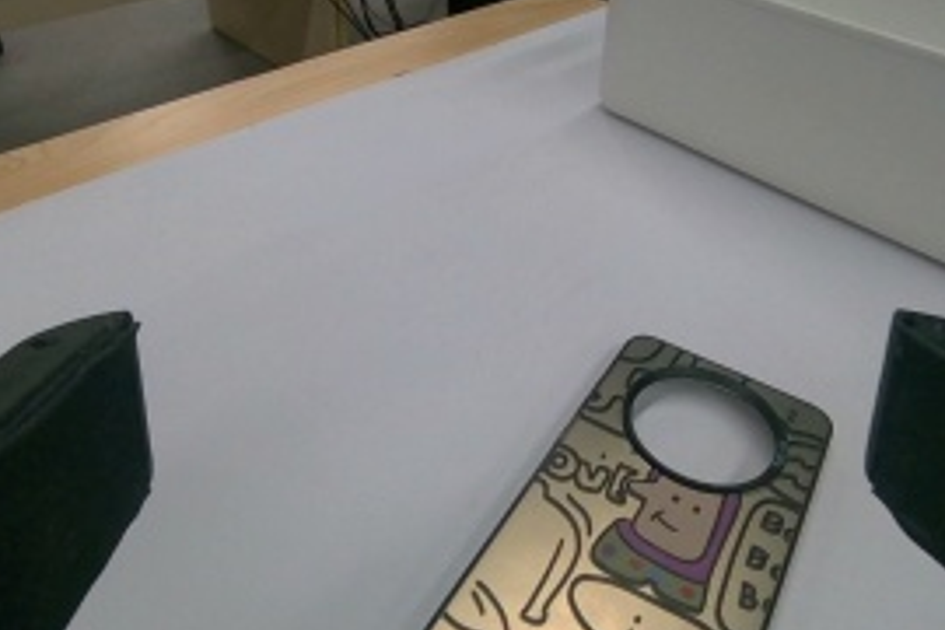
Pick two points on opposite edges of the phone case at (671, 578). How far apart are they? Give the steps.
Physical size ≈ 7.8 cm
Endpoints: (507, 510), (769, 620)
Size in pixels = √((769 − 507)² + (620 − 510)²) = 284 px
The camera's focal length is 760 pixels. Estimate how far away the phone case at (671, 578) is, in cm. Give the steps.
Depth = focal length × physical size ÷ size in pixels = 760 × 7.8 ÷ 284 = 20.9 cm
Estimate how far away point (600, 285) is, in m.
0.335
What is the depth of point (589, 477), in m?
0.244
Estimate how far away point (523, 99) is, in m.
0.476
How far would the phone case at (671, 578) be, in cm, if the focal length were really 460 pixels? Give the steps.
Depth = focal length × physical size ÷ size in pixels = 460 × 7.8 ÷ 284 = 12.6 cm
